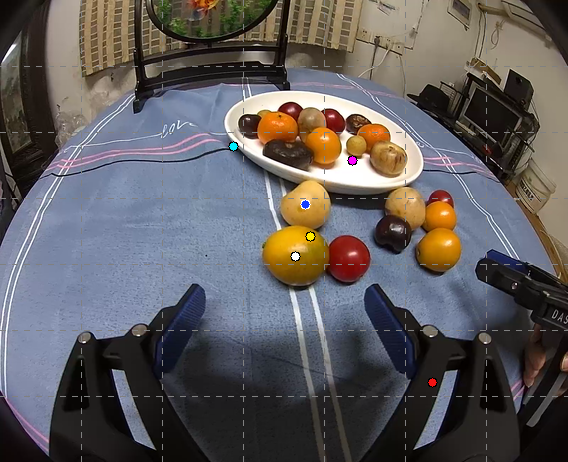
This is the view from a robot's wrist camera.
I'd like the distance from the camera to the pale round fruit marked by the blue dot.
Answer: 15.4 centimeters.
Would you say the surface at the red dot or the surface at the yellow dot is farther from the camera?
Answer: The surface at the yellow dot.
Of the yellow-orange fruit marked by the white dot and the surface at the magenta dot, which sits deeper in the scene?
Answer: The surface at the magenta dot.
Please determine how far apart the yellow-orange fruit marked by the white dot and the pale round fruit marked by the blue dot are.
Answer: 4.4 centimeters.
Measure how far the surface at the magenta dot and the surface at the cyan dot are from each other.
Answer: 14.0 centimeters.
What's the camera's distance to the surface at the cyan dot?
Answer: 22.7 centimeters.
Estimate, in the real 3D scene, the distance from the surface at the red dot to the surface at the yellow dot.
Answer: 10.3 centimeters.
